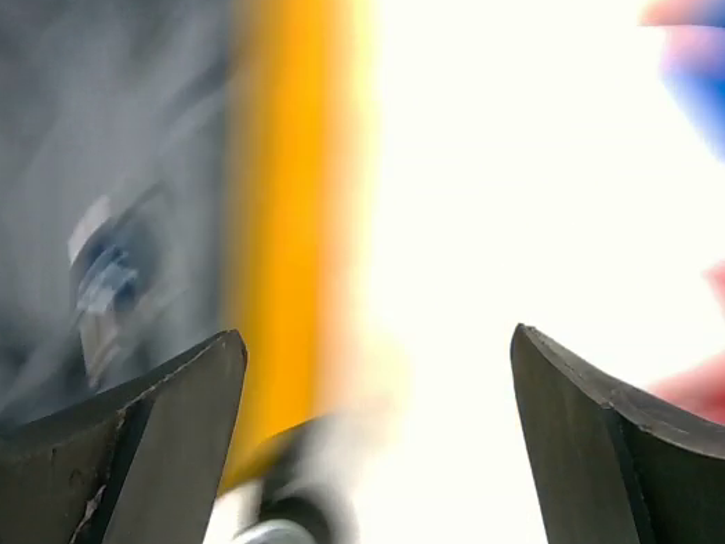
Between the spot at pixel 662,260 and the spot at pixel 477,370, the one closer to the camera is the spot at pixel 662,260.
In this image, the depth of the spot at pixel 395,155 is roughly 33 cm.
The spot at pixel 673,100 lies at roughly 26 cm from the camera.
